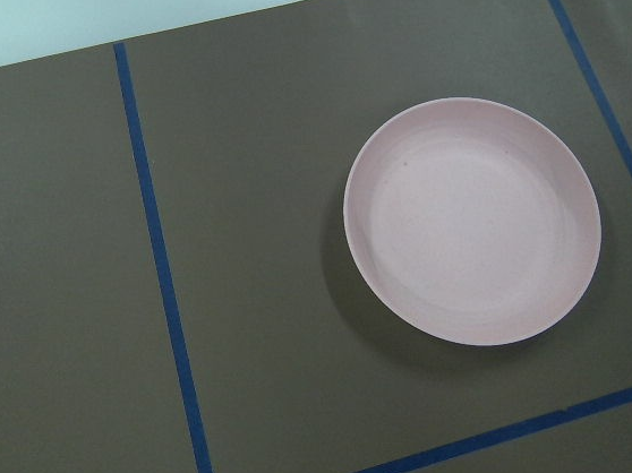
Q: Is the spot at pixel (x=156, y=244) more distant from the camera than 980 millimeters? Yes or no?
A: No.
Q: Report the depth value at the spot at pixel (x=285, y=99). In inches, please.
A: 18.0 inches.
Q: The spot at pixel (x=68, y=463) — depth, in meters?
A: 0.377 meters.
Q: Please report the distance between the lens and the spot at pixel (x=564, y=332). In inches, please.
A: 16.5 inches.
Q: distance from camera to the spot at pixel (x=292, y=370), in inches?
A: 15.8 inches.
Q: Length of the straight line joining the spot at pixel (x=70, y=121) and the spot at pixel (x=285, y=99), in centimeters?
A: 18.5 centimeters.
